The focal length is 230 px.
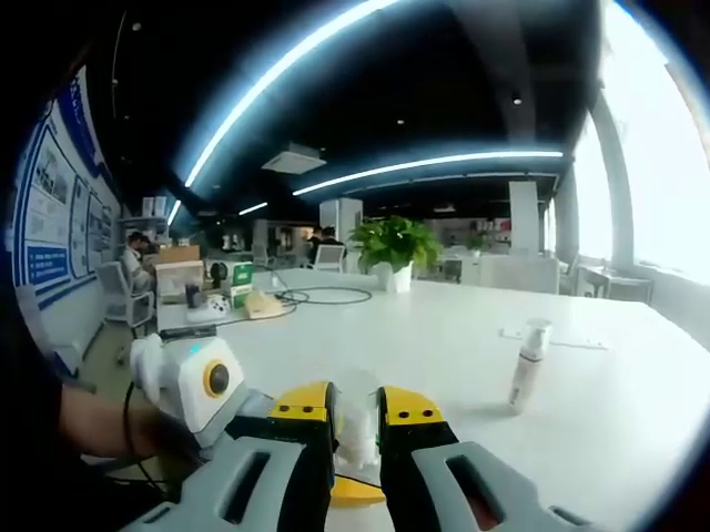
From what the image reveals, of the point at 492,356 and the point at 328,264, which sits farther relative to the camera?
the point at 328,264

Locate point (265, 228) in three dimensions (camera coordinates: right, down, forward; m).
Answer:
(-2.426, -1.114, 5.331)

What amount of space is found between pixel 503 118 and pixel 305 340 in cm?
340.4

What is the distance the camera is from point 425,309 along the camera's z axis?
731mm

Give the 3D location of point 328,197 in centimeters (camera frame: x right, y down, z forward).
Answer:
(-90.7, -192.1, 565.4)

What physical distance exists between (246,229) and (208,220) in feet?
3.602

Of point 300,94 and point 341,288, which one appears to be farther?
point 300,94

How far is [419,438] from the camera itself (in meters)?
0.061

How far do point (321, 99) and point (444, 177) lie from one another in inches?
128.99

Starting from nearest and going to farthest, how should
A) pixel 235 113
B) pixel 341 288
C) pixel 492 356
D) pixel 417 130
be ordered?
pixel 492 356 → pixel 341 288 → pixel 235 113 → pixel 417 130

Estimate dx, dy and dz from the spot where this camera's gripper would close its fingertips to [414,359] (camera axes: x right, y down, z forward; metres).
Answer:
(0.078, 0.099, 0.274)

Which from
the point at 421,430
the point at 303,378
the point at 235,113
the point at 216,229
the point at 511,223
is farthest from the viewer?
the point at 216,229

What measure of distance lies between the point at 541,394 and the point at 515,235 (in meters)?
5.189

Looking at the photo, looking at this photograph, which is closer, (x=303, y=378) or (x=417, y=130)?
(x=303, y=378)

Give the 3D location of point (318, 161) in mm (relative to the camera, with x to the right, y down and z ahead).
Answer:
(-806, -1978, 3731)

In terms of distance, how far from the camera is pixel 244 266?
705mm

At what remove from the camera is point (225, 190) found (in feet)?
14.954

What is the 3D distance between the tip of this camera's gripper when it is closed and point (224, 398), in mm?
119

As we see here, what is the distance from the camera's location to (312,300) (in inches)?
33.85

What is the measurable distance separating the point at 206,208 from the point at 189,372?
6.249 metres

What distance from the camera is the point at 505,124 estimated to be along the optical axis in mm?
2338

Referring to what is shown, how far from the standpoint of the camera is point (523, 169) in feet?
12.001

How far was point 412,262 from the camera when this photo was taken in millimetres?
958

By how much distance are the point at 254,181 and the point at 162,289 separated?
4.448 metres

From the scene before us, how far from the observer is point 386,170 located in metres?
4.193

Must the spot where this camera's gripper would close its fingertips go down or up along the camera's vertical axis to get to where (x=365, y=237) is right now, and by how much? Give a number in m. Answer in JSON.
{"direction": "up", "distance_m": 0.201}

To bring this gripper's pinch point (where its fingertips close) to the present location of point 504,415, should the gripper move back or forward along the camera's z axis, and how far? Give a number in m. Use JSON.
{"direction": "forward", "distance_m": 0.092}
